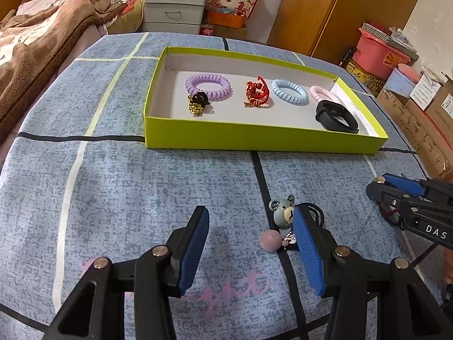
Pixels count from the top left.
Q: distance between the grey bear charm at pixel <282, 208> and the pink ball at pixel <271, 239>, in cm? 2.4cm
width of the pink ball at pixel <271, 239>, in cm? 1.5cm
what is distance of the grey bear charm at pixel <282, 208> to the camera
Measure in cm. 14.3cm
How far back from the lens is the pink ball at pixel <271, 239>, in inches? 5.1in
